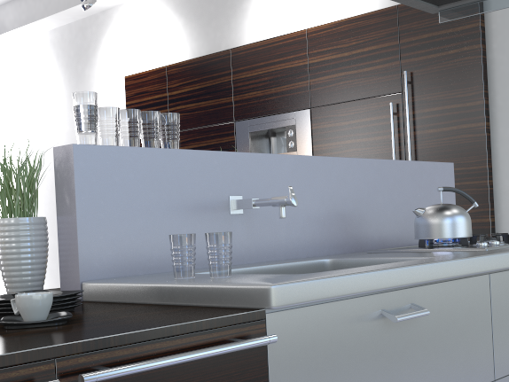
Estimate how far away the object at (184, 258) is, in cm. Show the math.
Opposite edges: (182, 233), (184, 278)
Real size ≈ 11.9 cm
Size in pixels = sqrt((184 - 182)^2 + (278 - 233)^2) = 45 px
Focal length ≈ 790 px
Depth = focal length * real size / size in pixels = 790 * 11.9 / 45 = 208.9 cm
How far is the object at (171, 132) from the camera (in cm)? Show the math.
Opposite edges: (170, 112), (170, 148)
Real size ≈ 11.9 cm
Size in pixels = 148 - 112 = 36 px
Depth = focal length * real size / size in pixels = 790 * 11.9 / 36 = 261.1 cm
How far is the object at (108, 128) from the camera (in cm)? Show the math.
Opposite edges: (108, 106), (108, 145)
Real size ≈ 11.8 cm
Size in pixels = 145 - 106 = 39 px
Depth = focal length * real size / size in pixels = 790 * 11.8 / 39 = 239.0 cm
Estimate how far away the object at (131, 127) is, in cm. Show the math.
Opposite edges: (130, 108), (130, 146)
Real size ≈ 11.8 cm
Size in pixels = 146 - 108 = 38 px
Depth = focal length * real size / size in pixels = 790 * 11.8 / 38 = 245.3 cm
